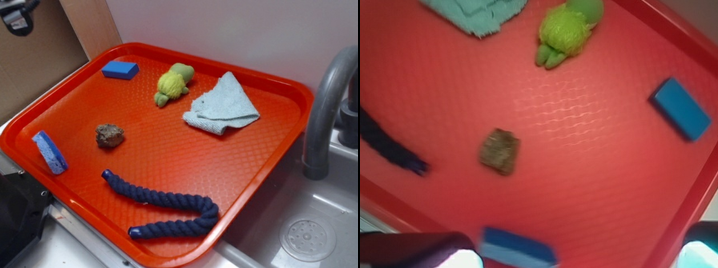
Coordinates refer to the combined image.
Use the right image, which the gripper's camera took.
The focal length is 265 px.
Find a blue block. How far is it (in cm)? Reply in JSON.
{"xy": [680, 108], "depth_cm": 26.6}
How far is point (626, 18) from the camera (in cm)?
27.0
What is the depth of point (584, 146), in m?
0.267
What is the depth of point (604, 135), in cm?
27.0
